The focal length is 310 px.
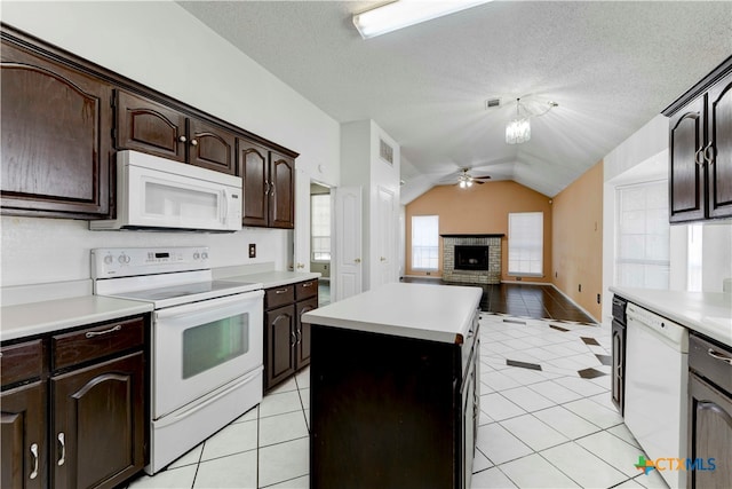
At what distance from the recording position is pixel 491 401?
2.44 meters

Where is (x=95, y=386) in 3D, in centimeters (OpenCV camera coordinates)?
(-117, 61, 136)

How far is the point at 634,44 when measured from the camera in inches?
87.3

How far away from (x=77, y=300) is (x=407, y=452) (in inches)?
69.3

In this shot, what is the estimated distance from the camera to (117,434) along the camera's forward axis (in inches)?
57.3

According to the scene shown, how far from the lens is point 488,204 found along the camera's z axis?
9383 mm

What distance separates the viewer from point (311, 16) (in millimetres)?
2301

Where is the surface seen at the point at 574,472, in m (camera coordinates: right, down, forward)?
(1.12, 1.22, 1.69)

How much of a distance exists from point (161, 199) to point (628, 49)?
3.35 metres

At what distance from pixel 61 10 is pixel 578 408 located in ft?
13.4

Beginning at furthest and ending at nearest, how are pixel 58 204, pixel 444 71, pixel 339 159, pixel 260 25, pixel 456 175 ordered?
1. pixel 456 175
2. pixel 339 159
3. pixel 444 71
4. pixel 260 25
5. pixel 58 204

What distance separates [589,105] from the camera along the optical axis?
329 cm

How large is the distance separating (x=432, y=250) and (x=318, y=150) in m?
6.98

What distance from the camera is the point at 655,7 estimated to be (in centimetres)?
189

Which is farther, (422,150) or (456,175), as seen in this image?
(456,175)

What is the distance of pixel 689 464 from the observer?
139 centimetres

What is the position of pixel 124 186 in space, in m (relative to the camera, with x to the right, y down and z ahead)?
(-1.28, -0.31, 1.66)

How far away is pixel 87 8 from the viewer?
1760mm

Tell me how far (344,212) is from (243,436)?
2.86 m

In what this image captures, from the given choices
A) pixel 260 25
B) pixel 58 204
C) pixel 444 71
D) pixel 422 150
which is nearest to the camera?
pixel 58 204

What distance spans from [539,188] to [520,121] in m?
5.79

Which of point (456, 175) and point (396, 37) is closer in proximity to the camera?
point (396, 37)
